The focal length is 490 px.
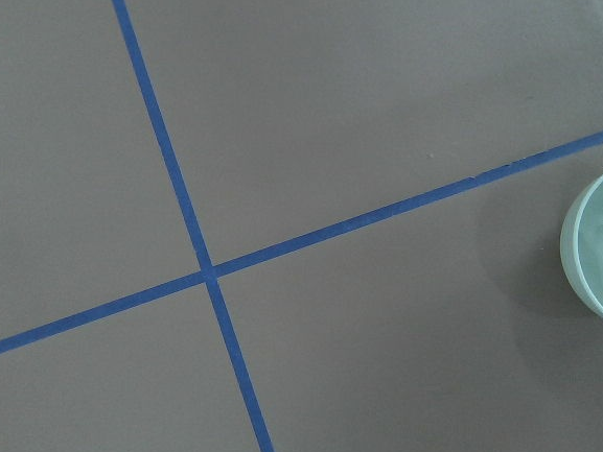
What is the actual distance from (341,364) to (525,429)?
15.7 centimetres

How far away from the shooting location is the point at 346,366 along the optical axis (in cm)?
39.2

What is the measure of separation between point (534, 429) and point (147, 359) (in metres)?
0.316

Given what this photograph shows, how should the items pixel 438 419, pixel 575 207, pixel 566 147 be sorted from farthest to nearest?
1. pixel 566 147
2. pixel 438 419
3. pixel 575 207

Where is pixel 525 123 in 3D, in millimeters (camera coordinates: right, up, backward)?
(191, 87, -418)

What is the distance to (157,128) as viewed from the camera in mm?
404

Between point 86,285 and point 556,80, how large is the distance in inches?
16.98

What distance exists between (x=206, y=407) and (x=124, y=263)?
0.133m

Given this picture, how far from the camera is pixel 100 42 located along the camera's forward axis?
0.408 metres

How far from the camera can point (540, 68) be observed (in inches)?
16.66

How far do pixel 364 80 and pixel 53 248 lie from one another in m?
0.292

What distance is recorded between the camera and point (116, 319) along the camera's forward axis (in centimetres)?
38.7

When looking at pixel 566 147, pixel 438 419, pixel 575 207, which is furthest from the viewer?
pixel 566 147

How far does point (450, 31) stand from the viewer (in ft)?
1.387

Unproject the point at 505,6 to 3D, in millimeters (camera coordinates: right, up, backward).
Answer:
(178, 192, -427)

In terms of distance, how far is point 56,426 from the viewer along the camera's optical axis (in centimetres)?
37.8

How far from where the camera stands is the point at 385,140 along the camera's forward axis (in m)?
0.411

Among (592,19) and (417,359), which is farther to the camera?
(592,19)

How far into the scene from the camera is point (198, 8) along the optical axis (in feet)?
1.361

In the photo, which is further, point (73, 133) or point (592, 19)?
point (592, 19)

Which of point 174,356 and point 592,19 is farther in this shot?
point 592,19

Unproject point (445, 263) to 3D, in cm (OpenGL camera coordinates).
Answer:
(11.9, -3.1, -40.4)

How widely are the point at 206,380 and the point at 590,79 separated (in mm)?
413
